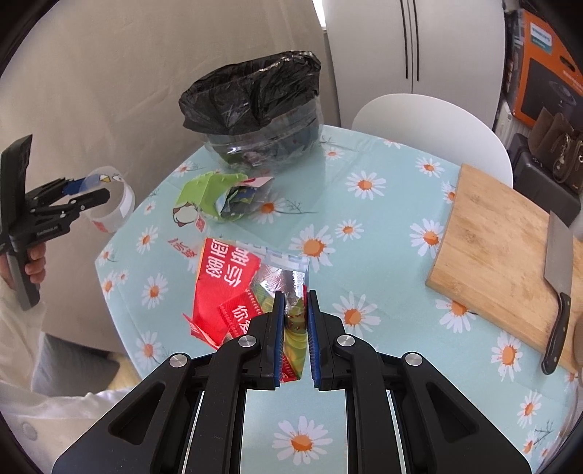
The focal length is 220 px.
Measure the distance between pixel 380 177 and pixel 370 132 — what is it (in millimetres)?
189

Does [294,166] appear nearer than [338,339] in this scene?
No

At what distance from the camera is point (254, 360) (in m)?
0.073

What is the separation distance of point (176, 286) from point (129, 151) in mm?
533

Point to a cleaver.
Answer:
(559, 281)

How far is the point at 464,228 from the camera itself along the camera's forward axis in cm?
23.1

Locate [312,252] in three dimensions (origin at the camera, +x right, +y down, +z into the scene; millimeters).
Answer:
(27, 13, 286)

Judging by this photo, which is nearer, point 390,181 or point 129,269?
point 390,181

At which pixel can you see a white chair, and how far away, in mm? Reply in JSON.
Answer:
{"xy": [430, 120], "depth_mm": 357}

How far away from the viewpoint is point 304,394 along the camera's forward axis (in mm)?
194

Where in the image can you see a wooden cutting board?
(499,222)

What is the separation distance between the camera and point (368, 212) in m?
0.299

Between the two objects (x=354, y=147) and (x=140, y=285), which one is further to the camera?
(x=354, y=147)

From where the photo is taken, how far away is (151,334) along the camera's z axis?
0.267m

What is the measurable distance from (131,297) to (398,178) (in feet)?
1.631

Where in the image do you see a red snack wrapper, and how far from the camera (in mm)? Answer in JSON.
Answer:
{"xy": [226, 277], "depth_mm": 157}

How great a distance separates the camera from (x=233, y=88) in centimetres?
23.4

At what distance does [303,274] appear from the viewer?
139 millimetres

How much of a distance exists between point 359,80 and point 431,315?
53.80 inches

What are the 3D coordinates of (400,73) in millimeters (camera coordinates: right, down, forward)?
(594, -908, 843)

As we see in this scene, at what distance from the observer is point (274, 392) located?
20.1 centimetres
